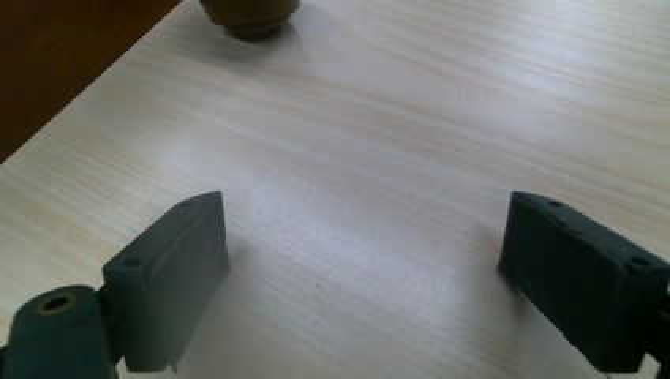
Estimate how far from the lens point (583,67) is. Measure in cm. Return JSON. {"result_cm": 14.3}
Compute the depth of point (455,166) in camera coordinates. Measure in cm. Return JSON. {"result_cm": 12.2}
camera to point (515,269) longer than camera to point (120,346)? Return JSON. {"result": true}
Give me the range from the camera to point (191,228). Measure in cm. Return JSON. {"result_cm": 7.5}
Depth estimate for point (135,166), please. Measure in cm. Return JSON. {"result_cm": 12.1}
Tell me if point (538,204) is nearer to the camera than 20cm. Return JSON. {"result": true}
